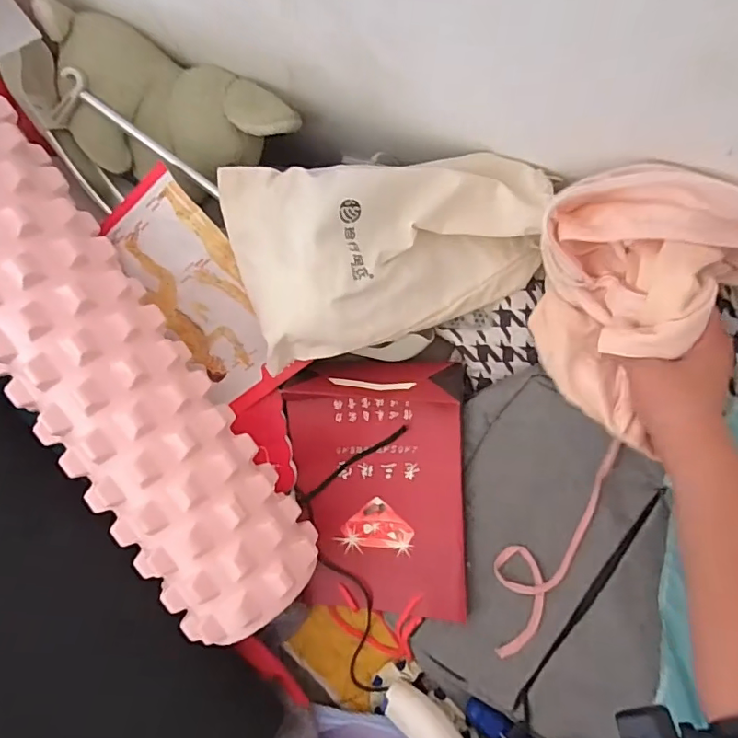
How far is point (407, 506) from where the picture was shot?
45.5 centimetres

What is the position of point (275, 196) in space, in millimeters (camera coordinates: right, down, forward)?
(-74, -137, 409)

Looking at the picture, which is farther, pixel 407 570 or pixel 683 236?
pixel 407 570

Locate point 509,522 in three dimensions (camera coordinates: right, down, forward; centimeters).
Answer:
(12.0, 13.1, 44.0)

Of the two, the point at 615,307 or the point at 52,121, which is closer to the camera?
the point at 615,307

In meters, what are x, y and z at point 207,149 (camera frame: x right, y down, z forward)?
(-0.139, -0.189, 0.443)

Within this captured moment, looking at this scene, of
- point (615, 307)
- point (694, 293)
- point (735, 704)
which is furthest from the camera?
point (615, 307)

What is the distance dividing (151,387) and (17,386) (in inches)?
3.85

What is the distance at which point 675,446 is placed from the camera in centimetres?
34.7

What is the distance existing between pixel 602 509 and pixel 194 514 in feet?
1.03

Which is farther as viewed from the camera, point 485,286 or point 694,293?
point 485,286

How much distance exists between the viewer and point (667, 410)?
352 millimetres

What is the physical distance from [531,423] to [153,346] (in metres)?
0.31

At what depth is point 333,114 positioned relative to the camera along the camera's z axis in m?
0.47

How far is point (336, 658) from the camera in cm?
48.8

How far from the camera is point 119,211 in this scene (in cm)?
43.9

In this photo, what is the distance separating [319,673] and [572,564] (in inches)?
10.13

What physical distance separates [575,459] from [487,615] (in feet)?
0.50

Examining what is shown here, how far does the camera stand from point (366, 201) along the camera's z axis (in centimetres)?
41.0

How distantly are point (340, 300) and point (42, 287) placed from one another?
0.21 meters

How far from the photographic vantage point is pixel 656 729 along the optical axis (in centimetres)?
27.7

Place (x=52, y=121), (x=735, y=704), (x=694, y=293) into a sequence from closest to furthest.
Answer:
(x=735, y=704), (x=694, y=293), (x=52, y=121)

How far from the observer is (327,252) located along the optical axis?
1.290 ft
